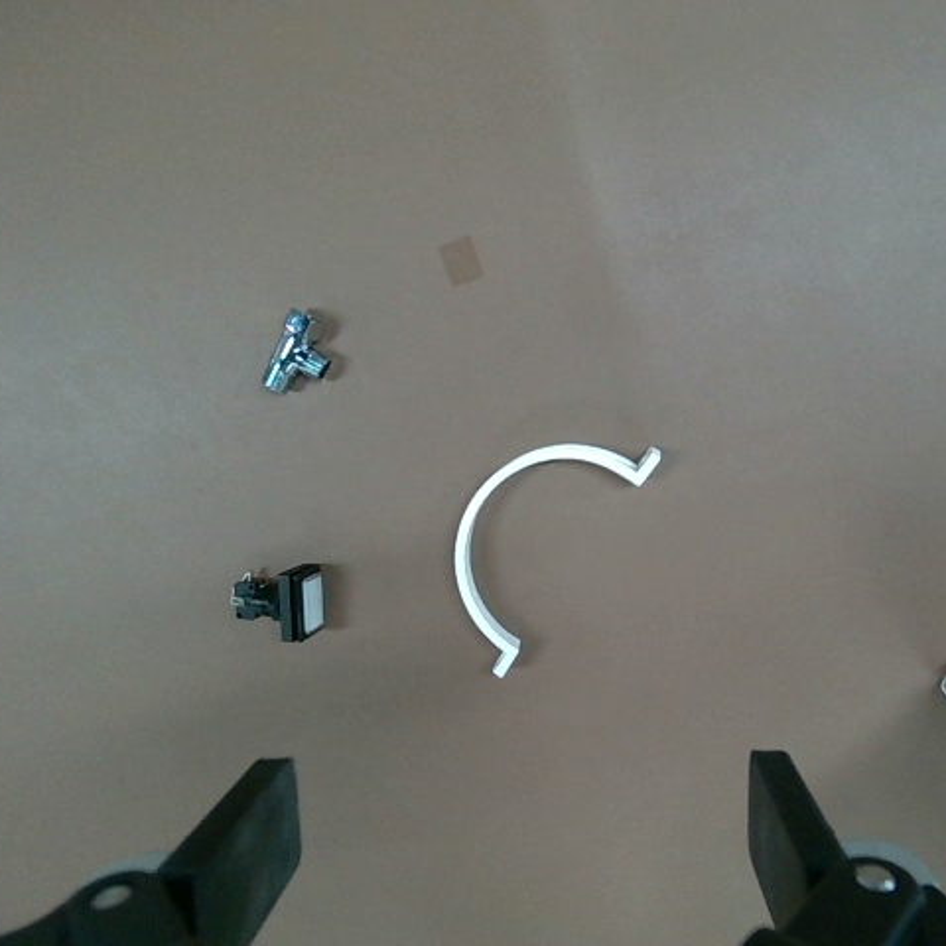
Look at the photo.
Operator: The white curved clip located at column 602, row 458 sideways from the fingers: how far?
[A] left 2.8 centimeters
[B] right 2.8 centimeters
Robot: B
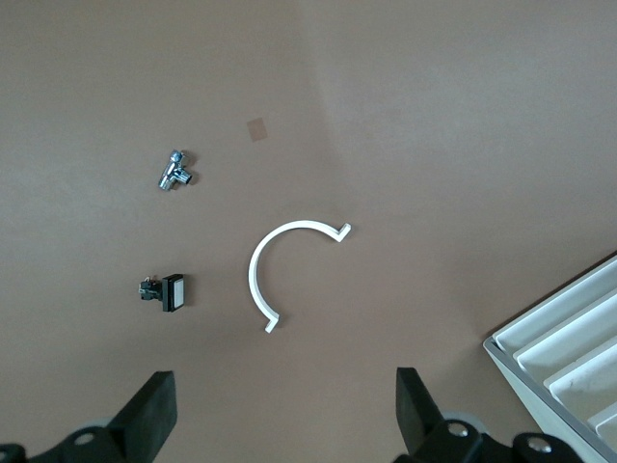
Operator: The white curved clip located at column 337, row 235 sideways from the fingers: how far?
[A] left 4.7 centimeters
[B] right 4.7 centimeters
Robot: B
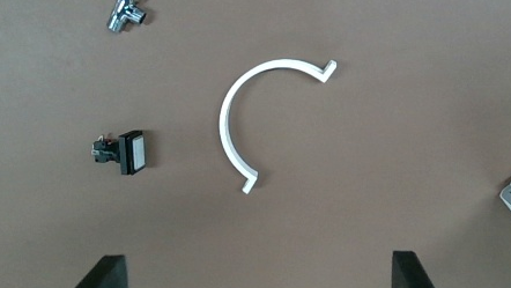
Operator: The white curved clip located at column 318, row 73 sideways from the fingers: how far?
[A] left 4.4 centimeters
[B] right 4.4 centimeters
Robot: B
